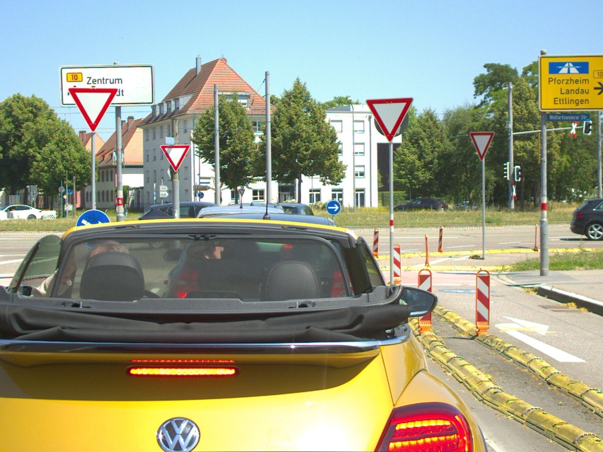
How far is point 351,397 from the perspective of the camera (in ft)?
11.6

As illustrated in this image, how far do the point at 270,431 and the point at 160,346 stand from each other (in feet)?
1.57

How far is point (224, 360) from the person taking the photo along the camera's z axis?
3.61 m

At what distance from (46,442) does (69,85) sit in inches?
869

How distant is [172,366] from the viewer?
3582mm

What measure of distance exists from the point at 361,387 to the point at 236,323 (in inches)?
18.4

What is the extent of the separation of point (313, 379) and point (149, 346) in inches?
21.5

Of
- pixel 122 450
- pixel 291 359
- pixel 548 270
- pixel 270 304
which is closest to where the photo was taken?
pixel 122 450

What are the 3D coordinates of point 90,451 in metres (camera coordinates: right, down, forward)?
(-0.55, 0.58, 3.34)

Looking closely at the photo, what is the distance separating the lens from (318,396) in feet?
11.5

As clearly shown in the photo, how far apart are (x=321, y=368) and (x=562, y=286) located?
20.0 meters

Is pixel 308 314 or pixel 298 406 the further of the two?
pixel 308 314

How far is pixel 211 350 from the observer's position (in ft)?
12.1

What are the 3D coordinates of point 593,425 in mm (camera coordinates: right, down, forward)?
(2027, 1374, 9005)

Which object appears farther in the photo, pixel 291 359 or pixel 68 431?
pixel 291 359

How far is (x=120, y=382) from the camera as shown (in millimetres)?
3493

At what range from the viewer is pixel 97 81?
25326 mm

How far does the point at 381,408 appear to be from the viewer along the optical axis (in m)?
3.54

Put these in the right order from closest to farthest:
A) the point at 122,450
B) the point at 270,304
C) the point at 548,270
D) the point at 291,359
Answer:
the point at 122,450
the point at 291,359
the point at 270,304
the point at 548,270

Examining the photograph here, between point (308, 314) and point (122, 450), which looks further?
point (308, 314)

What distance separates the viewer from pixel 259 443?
337cm

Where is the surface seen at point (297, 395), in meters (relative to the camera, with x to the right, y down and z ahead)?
(-0.01, 0.46, 3.51)

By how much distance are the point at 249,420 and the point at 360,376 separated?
1.06 feet
